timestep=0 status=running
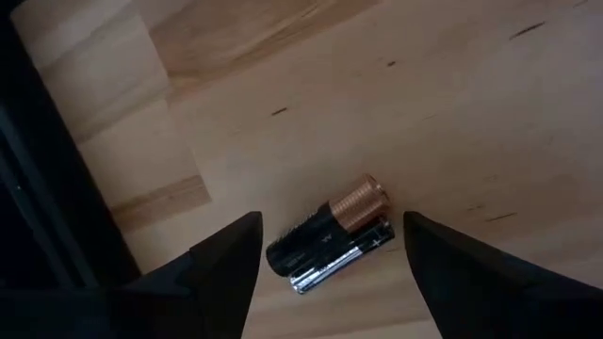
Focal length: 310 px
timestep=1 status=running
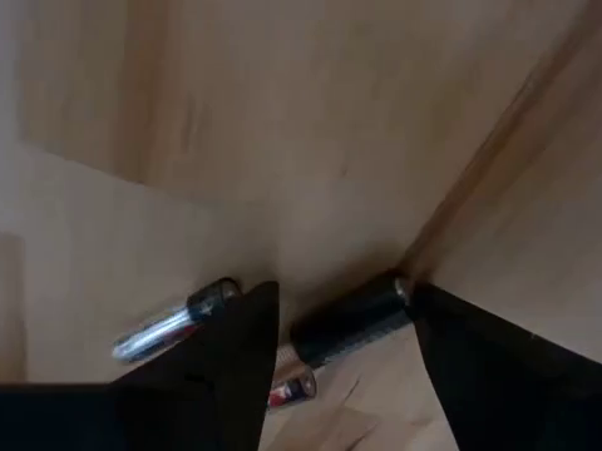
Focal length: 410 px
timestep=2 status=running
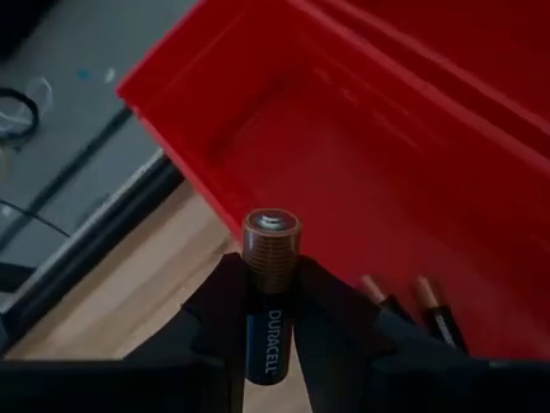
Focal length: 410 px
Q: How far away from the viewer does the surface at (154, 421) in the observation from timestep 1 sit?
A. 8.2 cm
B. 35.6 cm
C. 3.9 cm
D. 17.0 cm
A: C
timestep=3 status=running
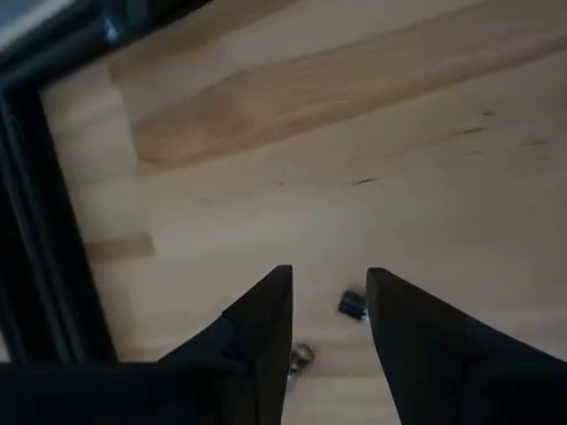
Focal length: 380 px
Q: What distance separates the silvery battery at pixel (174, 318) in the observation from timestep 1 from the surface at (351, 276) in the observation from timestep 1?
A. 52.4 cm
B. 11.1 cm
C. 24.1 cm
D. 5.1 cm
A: D
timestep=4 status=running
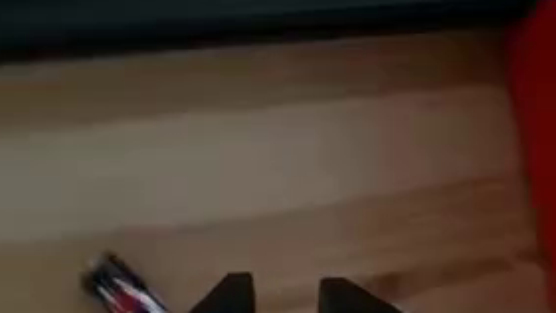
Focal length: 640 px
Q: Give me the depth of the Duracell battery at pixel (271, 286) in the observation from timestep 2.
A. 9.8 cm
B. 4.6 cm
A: A
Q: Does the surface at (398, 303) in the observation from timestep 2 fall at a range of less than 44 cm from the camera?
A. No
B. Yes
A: B
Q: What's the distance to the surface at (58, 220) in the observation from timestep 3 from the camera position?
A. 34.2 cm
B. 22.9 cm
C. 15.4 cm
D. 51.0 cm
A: B
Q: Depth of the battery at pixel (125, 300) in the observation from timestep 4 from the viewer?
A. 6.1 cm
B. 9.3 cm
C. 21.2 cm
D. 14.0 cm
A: D
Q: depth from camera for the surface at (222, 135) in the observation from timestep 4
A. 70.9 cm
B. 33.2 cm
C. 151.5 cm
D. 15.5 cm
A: D
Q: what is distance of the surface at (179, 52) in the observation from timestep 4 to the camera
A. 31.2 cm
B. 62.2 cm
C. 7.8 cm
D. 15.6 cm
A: D
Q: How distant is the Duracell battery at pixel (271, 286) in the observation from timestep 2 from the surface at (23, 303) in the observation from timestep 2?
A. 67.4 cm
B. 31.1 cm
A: B
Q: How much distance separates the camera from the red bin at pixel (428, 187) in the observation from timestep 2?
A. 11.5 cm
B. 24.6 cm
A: B
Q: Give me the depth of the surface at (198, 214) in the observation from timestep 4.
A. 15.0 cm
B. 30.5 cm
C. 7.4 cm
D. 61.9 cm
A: A
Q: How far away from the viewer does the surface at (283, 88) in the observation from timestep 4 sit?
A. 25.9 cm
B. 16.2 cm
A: B
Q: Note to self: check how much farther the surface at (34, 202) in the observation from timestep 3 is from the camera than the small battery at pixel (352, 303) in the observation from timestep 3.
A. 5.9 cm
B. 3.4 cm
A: A
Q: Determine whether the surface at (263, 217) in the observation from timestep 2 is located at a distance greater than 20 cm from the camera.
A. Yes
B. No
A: B
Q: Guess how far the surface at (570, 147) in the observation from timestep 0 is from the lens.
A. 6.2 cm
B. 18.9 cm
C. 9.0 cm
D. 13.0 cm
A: C
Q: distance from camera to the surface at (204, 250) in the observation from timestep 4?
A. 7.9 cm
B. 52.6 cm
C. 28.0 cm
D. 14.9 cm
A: D
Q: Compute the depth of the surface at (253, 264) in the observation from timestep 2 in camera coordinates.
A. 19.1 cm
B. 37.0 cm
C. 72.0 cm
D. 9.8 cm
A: D
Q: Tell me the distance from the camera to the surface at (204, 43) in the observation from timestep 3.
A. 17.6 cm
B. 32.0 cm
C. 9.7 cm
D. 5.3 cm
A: A
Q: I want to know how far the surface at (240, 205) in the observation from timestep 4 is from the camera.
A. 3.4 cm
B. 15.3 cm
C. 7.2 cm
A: B
